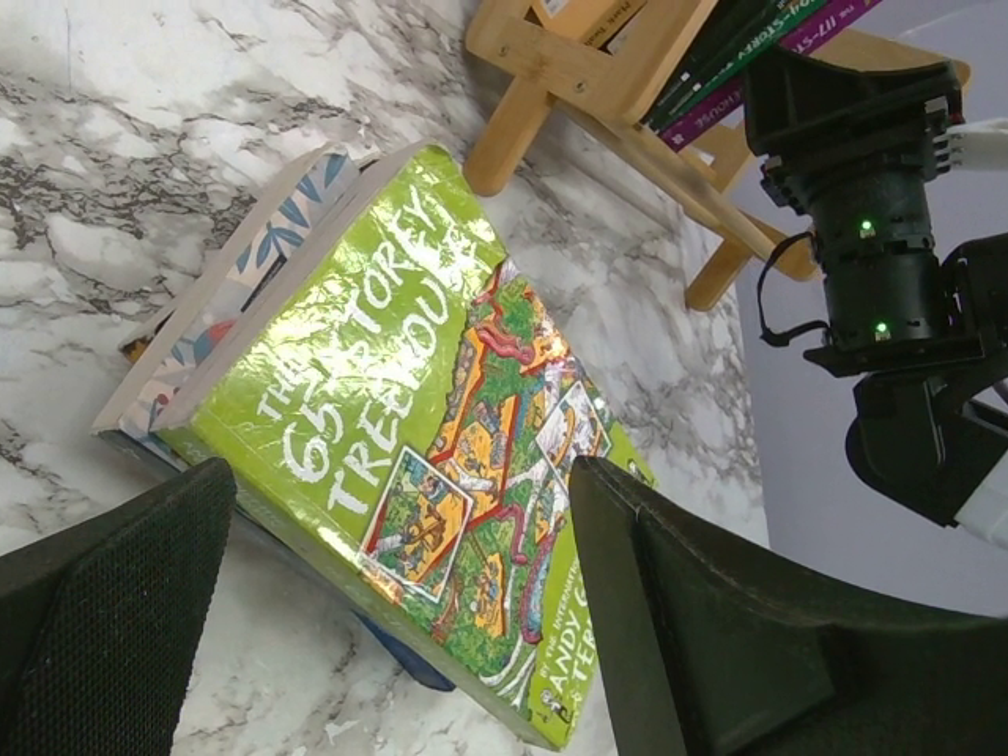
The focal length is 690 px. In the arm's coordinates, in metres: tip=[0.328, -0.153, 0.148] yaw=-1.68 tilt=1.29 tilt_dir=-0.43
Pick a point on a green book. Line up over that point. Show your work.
Green book: at (396, 405)
Where the gripper would land: (260, 491)
Gap right in the picture ≈ 0.045 m
Gap up in the picture ≈ 0.030 m
Picture right, in the arm's axes = (cos(yaw), sin(yaw)) = (cos(-1.68), sin(-1.68)) = (-0.109, -0.994)
Picture up, in the arm's axes = (-sin(yaw), cos(yaw)) = (0.994, -0.109)
Move = gap right · picture right + gap up · picture up = 0.045 · (-0.109, -0.994) + 0.030 · (0.994, -0.109) = (0.025, -0.048) m
New position = tip + move = (0.328, -0.153) + (0.025, -0.048) = (0.353, -0.201) m
Distance to move = √(0.025² + (-0.048)²) = 0.054 m
Lined up already (within 0.02 m)? 0.054 ≥ 0.02, so no
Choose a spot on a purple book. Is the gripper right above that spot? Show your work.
Purple book: at (720, 98)
Where the gripper would land: (260, 491)
Gap right in the picture ≈ 0.265 m
Gap up in the picture ≈ 0.248 m
Picture right, in the arm's axes = (cos(yaw), sin(yaw)) = (cos(-1.68), sin(-1.68)) = (-0.109, -0.994)
Picture up, in the arm's axes = (-sin(yaw), cos(yaw)) = (0.994, -0.109)
Move = gap right · picture right + gap up · picture up = 0.265 · (-0.109, -0.994) + 0.248 · (0.994, -0.109) = (0.218, -0.290) m
New position = tip + move = (0.328, -0.153) + (0.218, -0.290) = (0.546, -0.443) m
Distance to move = √(0.218² + (-0.290)²) = 0.363 m
Lined up (within 0.02 m)? 0.363 ≥ 0.02, so no
